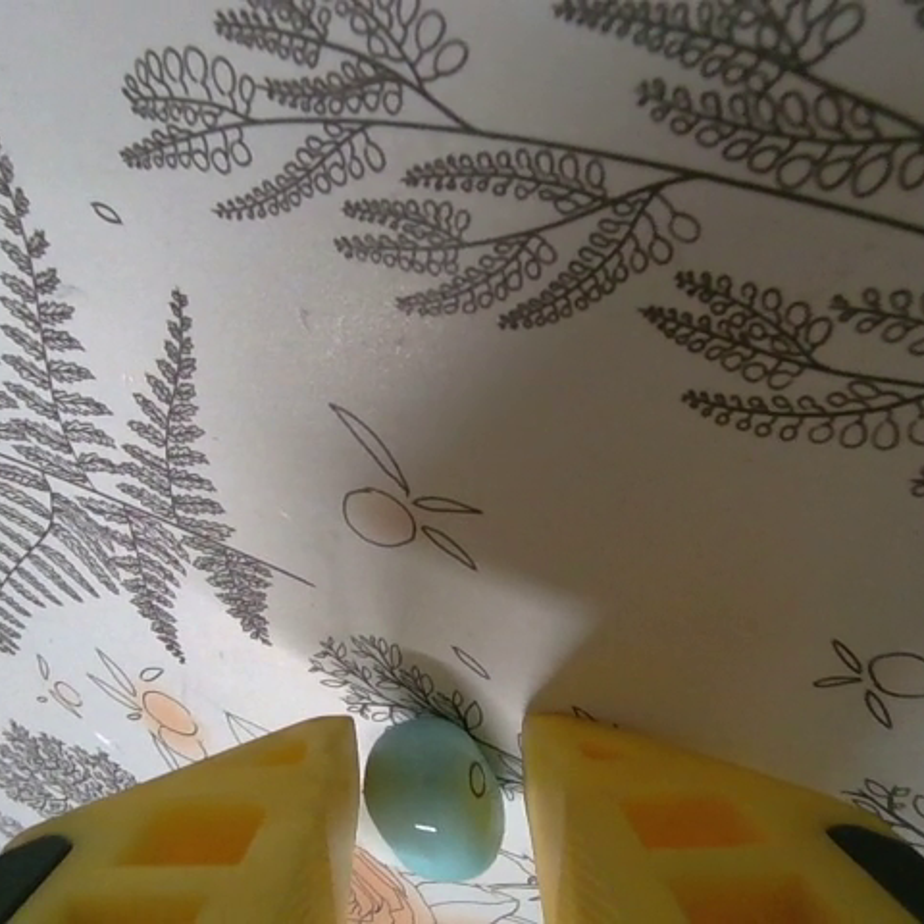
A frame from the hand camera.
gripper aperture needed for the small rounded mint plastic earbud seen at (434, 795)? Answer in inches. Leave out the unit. 0.7
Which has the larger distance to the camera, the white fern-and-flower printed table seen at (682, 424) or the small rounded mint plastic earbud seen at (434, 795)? small rounded mint plastic earbud
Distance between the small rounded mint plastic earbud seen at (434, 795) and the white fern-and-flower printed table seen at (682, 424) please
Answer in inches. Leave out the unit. 2.2
